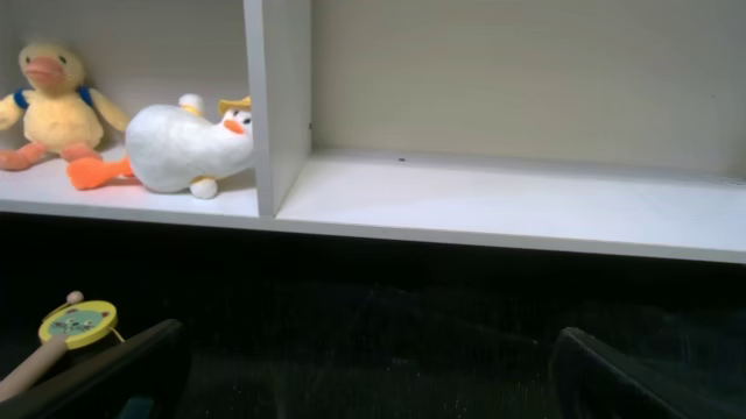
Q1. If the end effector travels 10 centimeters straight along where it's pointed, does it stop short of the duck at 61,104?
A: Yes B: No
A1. A

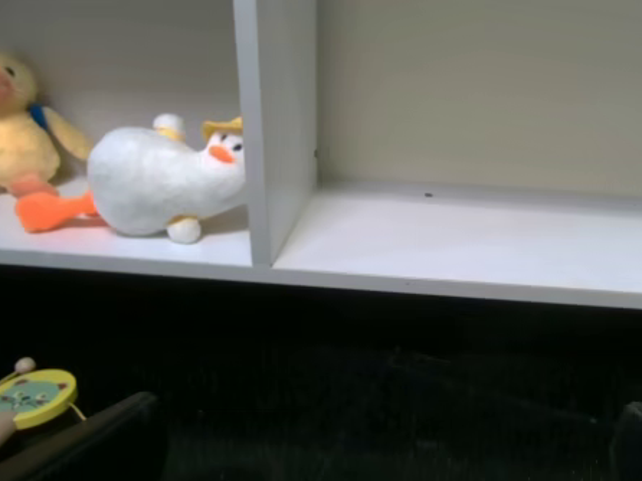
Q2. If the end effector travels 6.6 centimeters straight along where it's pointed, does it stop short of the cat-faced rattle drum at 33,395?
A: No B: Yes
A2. B

